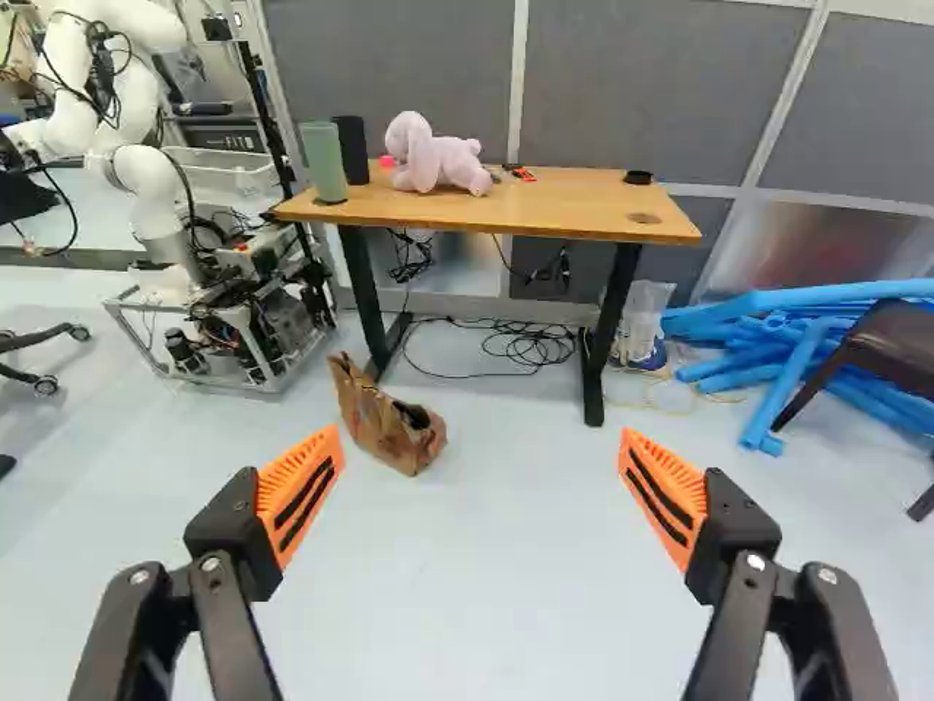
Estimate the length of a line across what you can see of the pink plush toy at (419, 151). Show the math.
Physical size ≈ 25.2 cm
Edges: (386, 149), (478, 156)
Size in the image = sqrt((478 - 386)^2 + (156 - 149)^2) = 92 px
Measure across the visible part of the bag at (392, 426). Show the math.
Physical size ≈ 37.5 cm
Edges: (334, 388), (436, 456)
Size in the image = sqrt((436 - 334)^2 + (456 - 388)^2) = 123 px
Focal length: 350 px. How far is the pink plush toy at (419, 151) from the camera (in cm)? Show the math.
Depth = focal length * physical size / size in the image = 350 * 25.2 / 92 = 95.9 cm
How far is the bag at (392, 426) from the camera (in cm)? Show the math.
Depth = focal length * physical size / size in the image = 350 * 37.5 / 123 = 106.7 cm
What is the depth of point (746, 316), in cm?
130.5
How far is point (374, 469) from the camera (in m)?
1.114
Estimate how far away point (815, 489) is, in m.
1.073
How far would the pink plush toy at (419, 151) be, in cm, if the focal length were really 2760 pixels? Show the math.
Depth = focal length * physical size / size in the image = 2760 * 25.2 / 92 = 756.0 cm
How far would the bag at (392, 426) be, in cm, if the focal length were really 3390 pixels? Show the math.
Depth = focal length * physical size / size in the image = 3390 * 37.5 / 123 = 1033.5 cm
